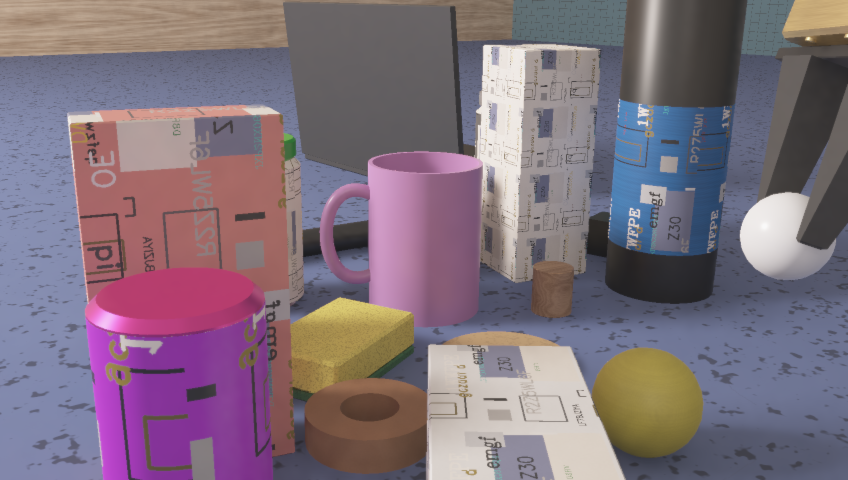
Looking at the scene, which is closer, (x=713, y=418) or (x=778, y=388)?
(x=713, y=418)

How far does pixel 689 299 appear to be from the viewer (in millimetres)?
656

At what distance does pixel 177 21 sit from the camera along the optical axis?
3.421m

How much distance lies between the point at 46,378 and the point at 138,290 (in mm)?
244

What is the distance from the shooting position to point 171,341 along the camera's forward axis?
286mm

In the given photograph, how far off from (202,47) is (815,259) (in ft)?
11.327

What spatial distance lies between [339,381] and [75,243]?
0.432m

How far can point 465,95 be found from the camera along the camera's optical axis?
2.019 meters

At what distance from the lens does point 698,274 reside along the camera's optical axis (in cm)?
65.2

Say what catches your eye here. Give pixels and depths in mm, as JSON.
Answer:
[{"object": "laptop", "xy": [374, 80], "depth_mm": 1024}, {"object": "sponge", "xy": [347, 344], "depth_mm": 497}]

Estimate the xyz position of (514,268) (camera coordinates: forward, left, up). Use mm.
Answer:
(694, -76, -24)

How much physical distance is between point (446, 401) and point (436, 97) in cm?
65.6

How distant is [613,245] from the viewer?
67.6 cm

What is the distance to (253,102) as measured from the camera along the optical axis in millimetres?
1835

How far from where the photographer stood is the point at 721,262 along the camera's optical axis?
0.759 m

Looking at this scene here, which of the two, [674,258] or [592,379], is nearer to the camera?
[592,379]

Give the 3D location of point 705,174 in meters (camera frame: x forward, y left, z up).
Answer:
(0.627, -0.214, 0.050)

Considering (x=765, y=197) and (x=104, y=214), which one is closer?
(x=104, y=214)
